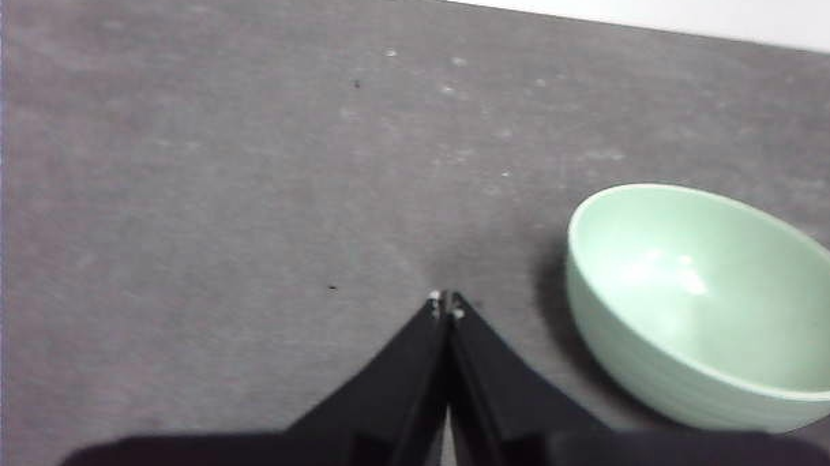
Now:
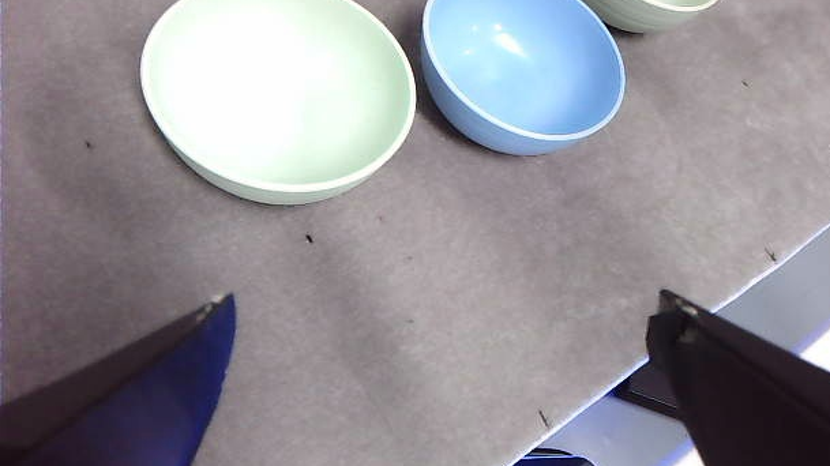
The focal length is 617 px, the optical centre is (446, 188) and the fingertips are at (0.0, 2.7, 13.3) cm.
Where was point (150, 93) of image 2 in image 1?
[581, 257]
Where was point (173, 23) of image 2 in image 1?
[601, 209]
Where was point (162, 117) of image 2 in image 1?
[593, 279]
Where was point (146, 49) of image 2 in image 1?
[574, 221]
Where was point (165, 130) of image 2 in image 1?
[598, 290]
